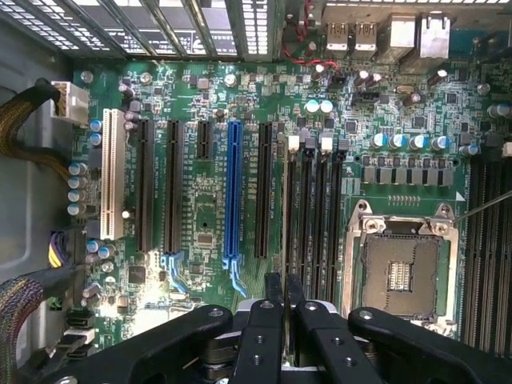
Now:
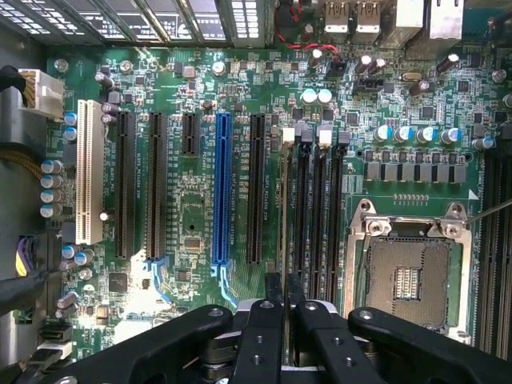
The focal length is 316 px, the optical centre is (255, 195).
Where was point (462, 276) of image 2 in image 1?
[449, 270]
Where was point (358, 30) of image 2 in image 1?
[357, 47]
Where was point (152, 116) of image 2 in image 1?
[170, 124]
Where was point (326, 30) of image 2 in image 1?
[328, 47]
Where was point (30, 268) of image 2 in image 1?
[63, 260]
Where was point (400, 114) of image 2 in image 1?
[394, 123]
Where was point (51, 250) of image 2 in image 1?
[78, 244]
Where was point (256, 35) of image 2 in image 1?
[265, 52]
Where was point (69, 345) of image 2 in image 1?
[92, 331]
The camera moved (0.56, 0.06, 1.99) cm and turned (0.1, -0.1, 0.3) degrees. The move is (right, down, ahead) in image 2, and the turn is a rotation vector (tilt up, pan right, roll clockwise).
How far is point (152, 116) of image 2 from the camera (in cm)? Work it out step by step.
Match in image 1: (170, 124)
Lens distortion: small
Without the rotation = (170, 124) rotated by (-0.1, 0.1, -0.3) degrees = (170, 125)
Parallax in x = 170 - 152 = 18 px
Pixels from centre = 170 - 255 = -85 px
Depth = (focal length × move right - pixels from centre × move ahead) / parallax = (316 × 0.56 - (-85) × 1.99) / 18 = (176.96 - (-169.15)) / 18 = 346.11 / 18 = 19.2 cm
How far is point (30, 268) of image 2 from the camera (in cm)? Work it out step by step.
Match in image 1: (63, 260)
Lens distortion: small
Without the rotation = (63, 260) rotated by (-0.1, 0.1, -0.3) degrees = (64, 262)
Parallax in x = 64 - 30 = 34 px
Pixels from centre = 64 - 255 = -191 px
Depth = (focal length × move right - pixels from centre × move ahead) / parallax = (316 × 0.56 - (-191) × 1.99) / 34 = (176.96 - (-380.09)) / 34 = 557.05 / 34 = 16.4 cm
